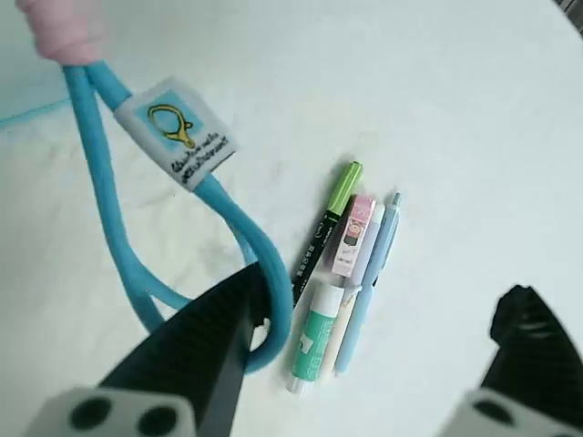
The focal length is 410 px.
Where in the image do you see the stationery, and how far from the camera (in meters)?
(345, 274), 0.289 meters

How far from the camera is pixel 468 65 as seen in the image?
318mm

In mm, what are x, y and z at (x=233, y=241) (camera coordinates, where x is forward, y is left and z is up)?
(283, 46, -16)

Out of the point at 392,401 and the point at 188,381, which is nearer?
the point at 188,381

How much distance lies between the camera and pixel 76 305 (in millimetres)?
265

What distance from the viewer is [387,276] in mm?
312

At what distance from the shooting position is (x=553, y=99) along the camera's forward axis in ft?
1.10

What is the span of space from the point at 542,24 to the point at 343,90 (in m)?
0.18

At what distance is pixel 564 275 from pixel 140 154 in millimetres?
351

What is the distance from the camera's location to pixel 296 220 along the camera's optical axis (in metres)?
0.29

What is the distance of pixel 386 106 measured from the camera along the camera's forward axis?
30.5cm

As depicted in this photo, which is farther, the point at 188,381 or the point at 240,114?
the point at 240,114

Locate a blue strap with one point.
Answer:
(117, 228)

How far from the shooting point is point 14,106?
0.822 ft

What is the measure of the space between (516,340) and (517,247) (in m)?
0.28

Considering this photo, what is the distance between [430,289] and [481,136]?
12.7cm

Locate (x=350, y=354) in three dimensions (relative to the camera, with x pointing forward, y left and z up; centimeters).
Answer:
(30.4, -3.7, -10.0)

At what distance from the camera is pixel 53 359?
26.4cm
